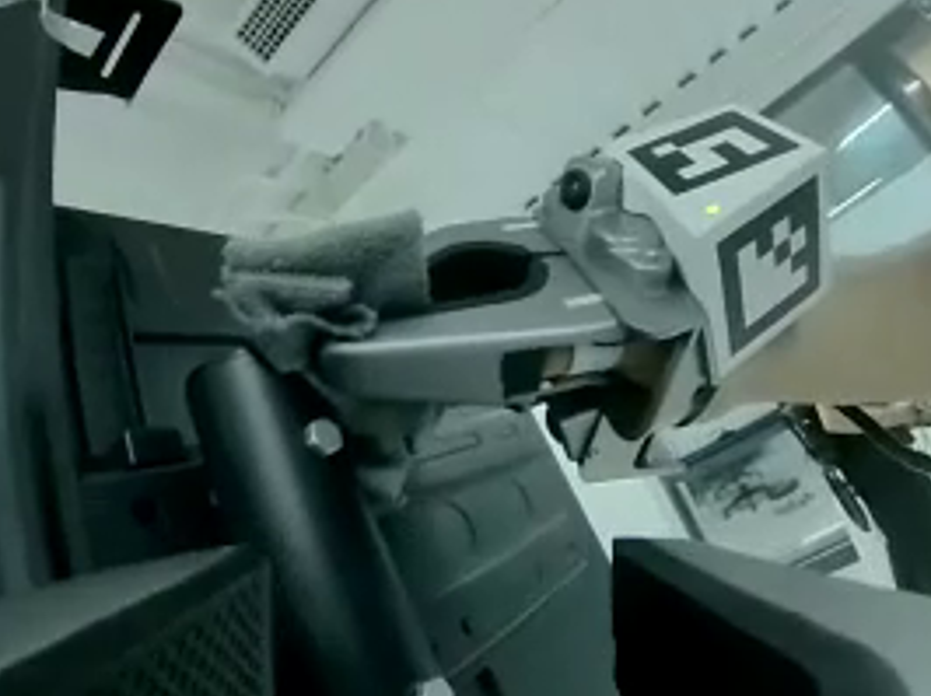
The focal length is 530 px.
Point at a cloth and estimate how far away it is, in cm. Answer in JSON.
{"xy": [334, 281], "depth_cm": 16.5}
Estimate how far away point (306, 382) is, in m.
0.185
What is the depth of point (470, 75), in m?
1.736
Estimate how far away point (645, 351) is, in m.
0.174
